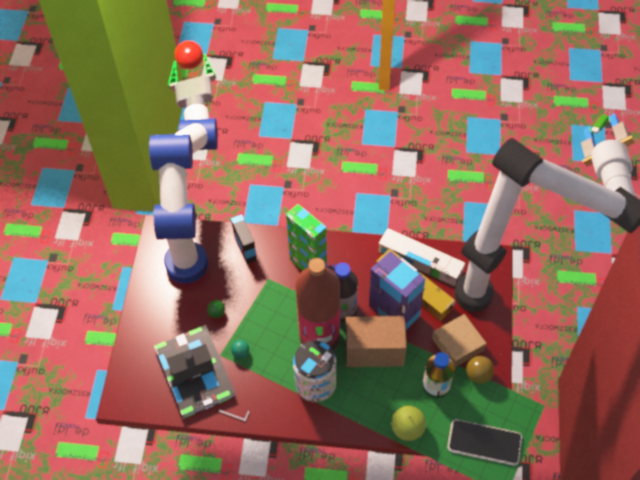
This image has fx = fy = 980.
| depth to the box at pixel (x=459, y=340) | 207 cm |
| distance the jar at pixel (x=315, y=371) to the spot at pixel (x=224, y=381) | 22 cm |
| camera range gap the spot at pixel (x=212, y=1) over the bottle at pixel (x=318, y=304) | 178 cm |
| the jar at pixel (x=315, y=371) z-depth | 194 cm |
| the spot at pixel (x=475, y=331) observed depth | 208 cm |
